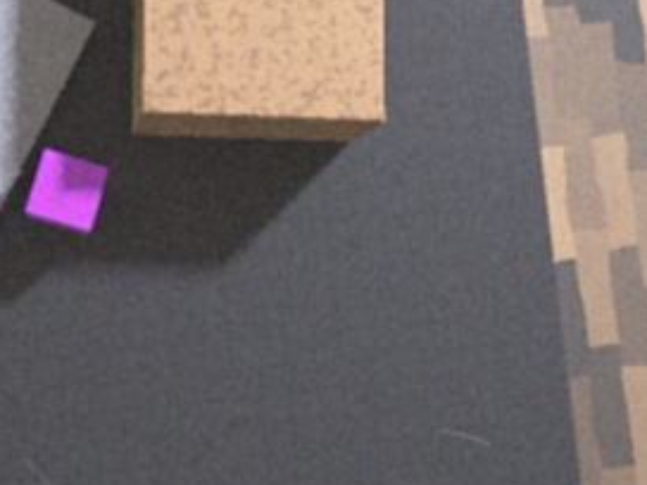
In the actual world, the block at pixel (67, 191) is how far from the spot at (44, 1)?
6.8 centimeters
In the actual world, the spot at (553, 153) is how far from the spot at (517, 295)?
97.3 centimeters
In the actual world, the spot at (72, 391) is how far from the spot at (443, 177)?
15.0 centimeters
